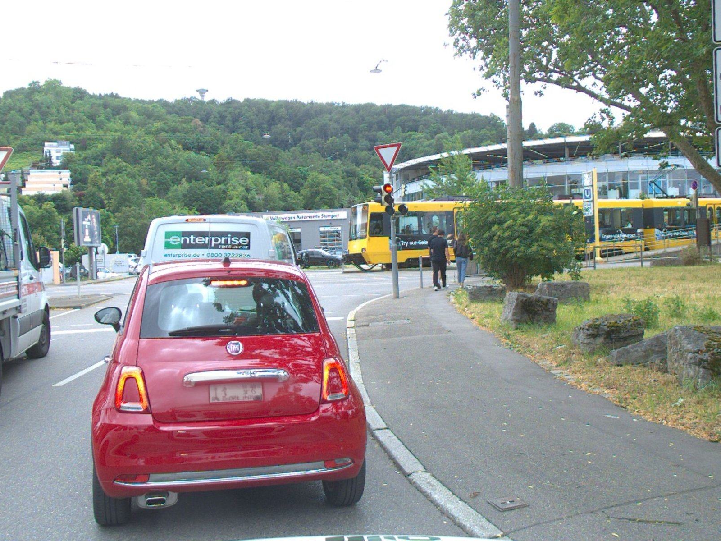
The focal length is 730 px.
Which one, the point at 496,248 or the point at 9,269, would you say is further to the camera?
the point at 496,248

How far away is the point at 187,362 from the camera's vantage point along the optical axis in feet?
13.3

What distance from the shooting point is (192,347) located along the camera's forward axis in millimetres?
4043

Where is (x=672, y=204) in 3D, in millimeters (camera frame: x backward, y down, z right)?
(-44876, -3813, 19049)

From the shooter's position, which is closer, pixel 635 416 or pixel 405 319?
pixel 635 416

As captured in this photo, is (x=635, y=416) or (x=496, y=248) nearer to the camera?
(x=635, y=416)

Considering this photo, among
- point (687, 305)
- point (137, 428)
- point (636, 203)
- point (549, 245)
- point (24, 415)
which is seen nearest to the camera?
point (137, 428)

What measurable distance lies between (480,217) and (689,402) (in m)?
12.4

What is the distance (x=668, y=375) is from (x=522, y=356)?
2.16 meters

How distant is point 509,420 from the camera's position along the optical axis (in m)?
6.31

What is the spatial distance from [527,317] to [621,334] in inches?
98.0

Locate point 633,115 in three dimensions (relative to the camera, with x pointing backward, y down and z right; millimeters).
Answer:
(-18061, -3644, 6718)

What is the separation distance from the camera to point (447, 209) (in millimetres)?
38484

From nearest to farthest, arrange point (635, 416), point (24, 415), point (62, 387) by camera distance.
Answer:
point (635, 416) < point (24, 415) < point (62, 387)

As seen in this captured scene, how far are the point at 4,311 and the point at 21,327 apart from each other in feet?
4.02

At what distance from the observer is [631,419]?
244 inches

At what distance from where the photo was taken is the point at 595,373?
26.5 ft

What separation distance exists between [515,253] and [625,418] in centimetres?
1164

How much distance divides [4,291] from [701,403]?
6887 millimetres

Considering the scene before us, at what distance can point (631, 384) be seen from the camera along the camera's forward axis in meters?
7.30

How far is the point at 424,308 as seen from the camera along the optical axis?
1574 cm

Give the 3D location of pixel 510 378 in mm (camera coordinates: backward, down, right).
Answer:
(-8148, 1149, 1675)

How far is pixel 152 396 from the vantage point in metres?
4.09
